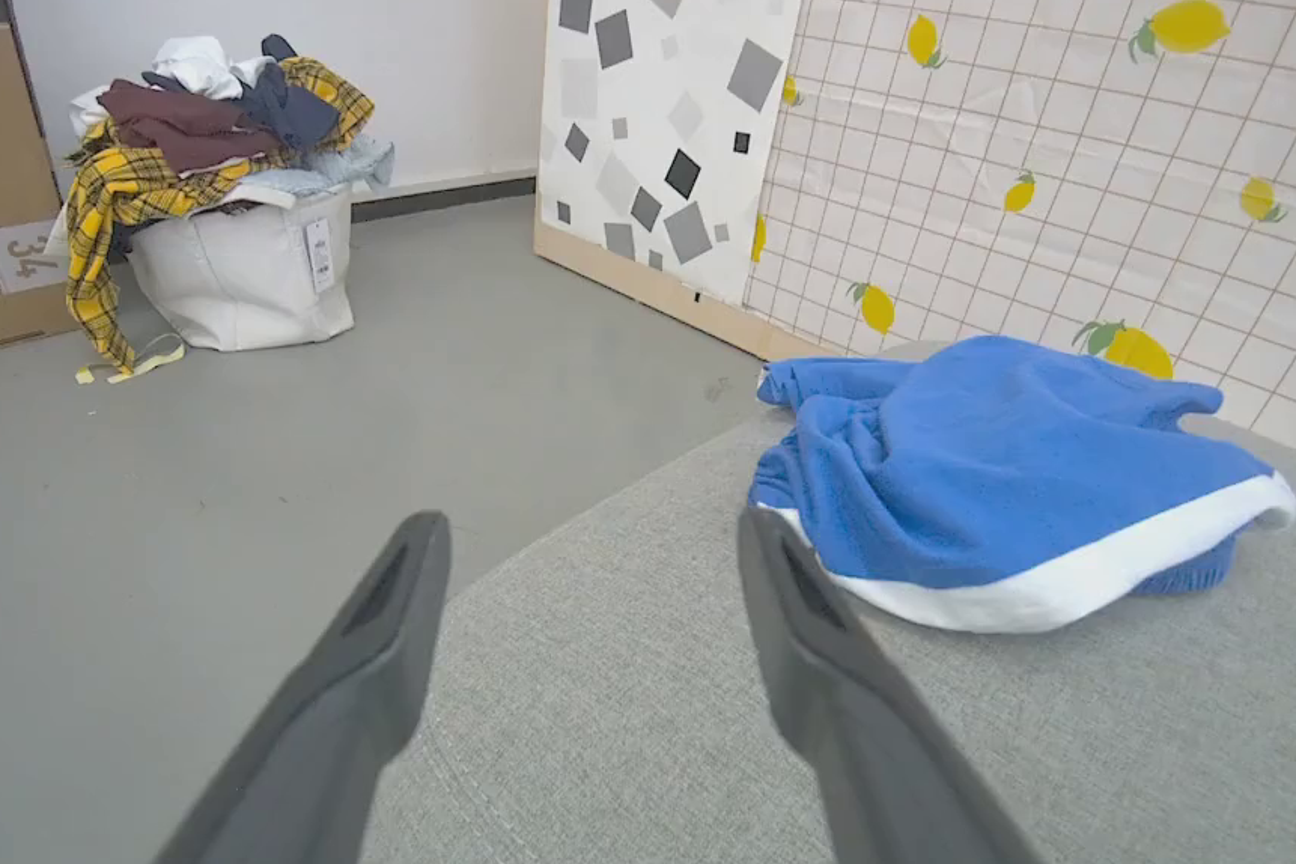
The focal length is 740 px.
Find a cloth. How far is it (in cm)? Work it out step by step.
Position in the image: (998, 491)
Endpoints: (753, 484), (1287, 484)
Size in pixels = 1287 - 753 = 534 px
Actual size: about 20.4 cm
Distance from the camera = focal length * actual size / size in pixels = 740 * 20.4 / 534 = 28.3 cm
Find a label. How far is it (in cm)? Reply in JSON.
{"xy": [316, 228], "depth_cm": 116.4}
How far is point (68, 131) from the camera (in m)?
1.320
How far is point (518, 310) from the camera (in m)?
1.455
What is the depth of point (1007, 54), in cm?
85.0
